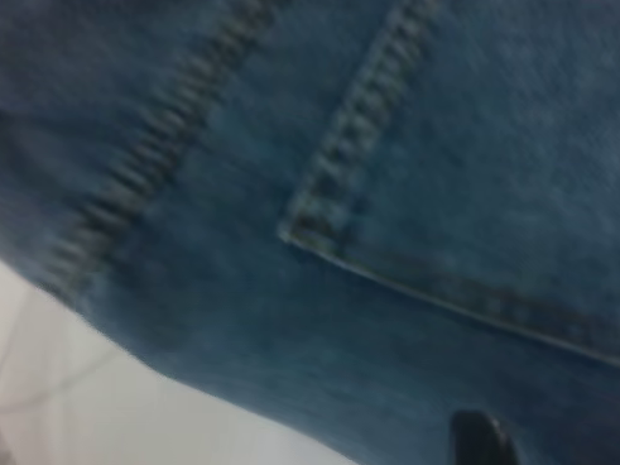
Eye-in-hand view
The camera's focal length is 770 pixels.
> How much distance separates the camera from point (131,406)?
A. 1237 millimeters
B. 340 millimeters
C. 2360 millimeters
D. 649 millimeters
B
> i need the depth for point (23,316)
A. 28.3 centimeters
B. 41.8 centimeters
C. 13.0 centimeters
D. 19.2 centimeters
B
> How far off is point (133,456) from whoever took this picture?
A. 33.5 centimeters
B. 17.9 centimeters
A
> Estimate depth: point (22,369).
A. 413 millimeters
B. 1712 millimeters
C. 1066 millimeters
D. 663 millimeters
A
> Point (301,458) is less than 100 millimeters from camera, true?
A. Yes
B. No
B
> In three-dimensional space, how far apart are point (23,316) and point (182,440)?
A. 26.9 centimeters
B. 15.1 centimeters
B
